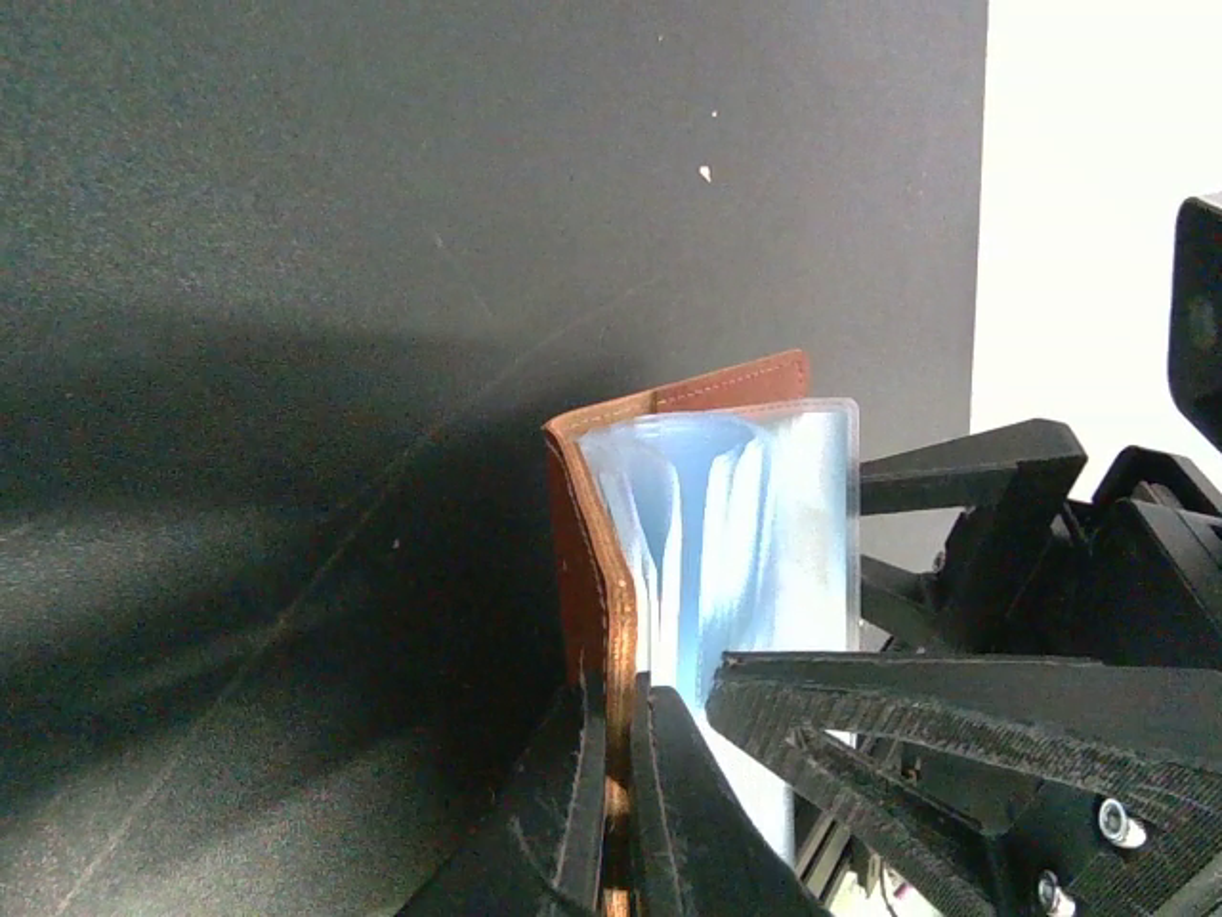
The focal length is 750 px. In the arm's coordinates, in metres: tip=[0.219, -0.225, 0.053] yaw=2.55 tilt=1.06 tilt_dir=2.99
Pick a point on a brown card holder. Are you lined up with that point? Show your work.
Brown card holder: at (592, 568)
Spot straight below the gripper: (372, 657)
Offset right in the picture ~ 0.004 m
Offset up in the picture ~ 0.018 m
Picture right, in the arm's axes = (cos(yaw), sin(yaw)) = (cos(2.55), sin(2.55)) = (-0.830, 0.558)
Picture up, in the arm's axes = (-sin(yaw), cos(yaw)) = (-0.558, -0.830)
Move = offset right * picture right + offset up * picture up = 0.004 * (-0.830, 0.558) + 0.018 * (-0.558, -0.830) = (-0.013, -0.013) m
Goal = tip + move = (0.219, -0.225) + (-0.013, -0.013) = (0.206, -0.238) m
Distance to move = sqrt((-0.013)**2 + (-0.013)**2) = 0.018 m
Lined up (within 0.02 m)? 0.018 < 0.02, so yes
